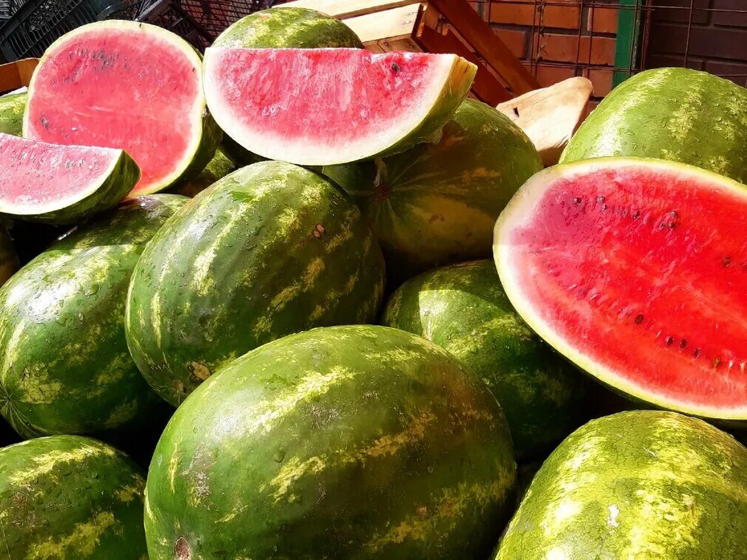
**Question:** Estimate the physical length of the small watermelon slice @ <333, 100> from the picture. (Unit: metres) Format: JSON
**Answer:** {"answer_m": 0.27}

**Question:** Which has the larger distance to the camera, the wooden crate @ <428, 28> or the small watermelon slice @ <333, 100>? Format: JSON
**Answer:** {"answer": "wooden crate"}

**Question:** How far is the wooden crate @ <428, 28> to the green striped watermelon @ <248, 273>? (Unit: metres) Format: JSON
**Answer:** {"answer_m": 0.82}

